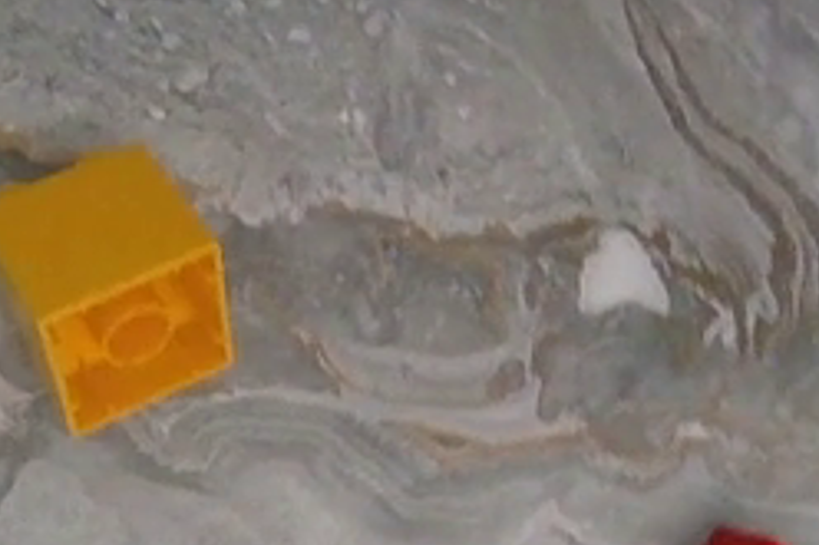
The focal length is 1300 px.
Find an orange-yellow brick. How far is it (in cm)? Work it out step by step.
Position in the image: (107, 289)
Opposite edges: (65, 169), (169, 394)
Size in pixels = sqrt((169 - 65)**2 + (394 - 169)**2) = 248 px
Real size ~ 4.2 cm
Depth = focal length * real size / size in pixels = 1300 * 4.2 / 248 = 22.0 cm
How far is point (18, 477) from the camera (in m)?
0.228
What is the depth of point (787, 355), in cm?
28.4
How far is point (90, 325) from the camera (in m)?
0.215
